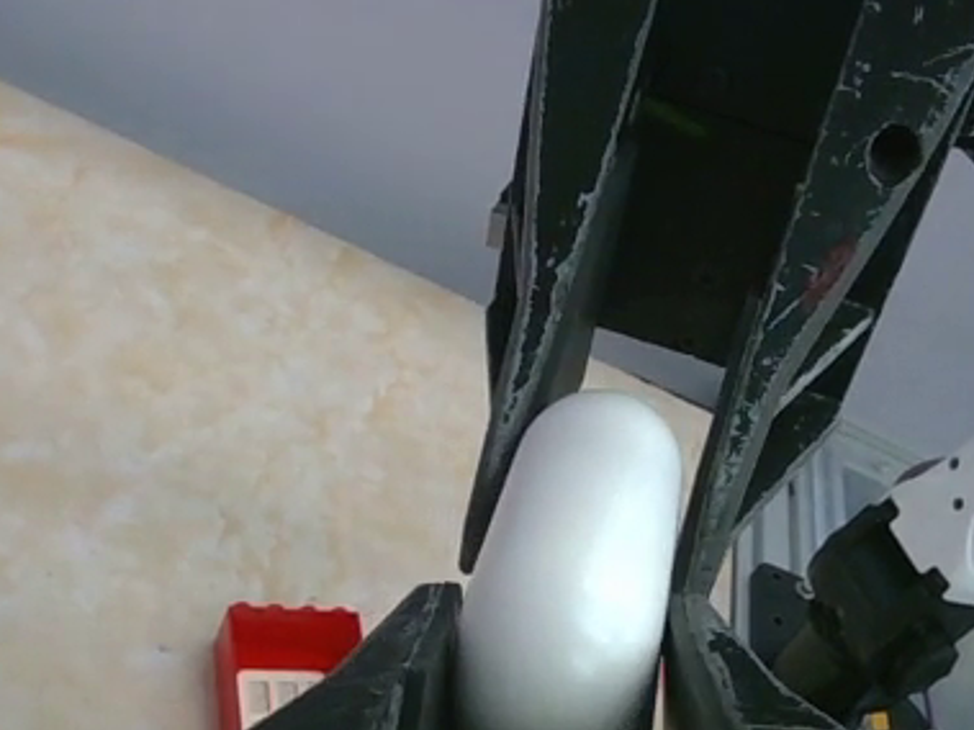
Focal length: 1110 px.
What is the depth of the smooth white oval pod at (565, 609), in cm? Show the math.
Actual size ≈ 2.3 cm
Opposite edges: (465, 596), (664, 622)
Apparent size = √((664 - 465)² + (622 - 596)²) = 201 px
Depth = focal length × actual size / apparent size = 1110 × 2.3 / 201 = 12.7 cm
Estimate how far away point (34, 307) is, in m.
0.635
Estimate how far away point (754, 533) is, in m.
0.782
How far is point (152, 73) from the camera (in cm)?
80.8
